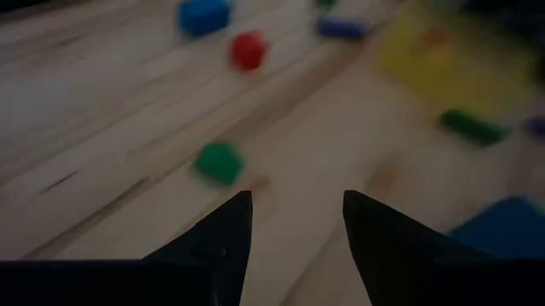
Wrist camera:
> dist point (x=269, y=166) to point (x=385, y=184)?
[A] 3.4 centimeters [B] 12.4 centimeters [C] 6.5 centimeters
B
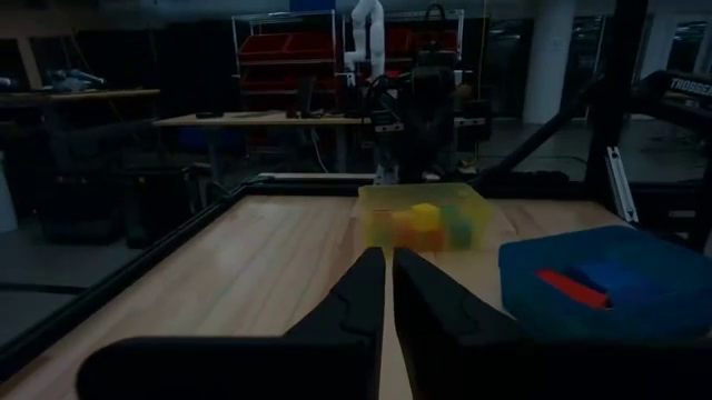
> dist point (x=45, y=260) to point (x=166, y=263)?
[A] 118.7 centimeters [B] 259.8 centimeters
B
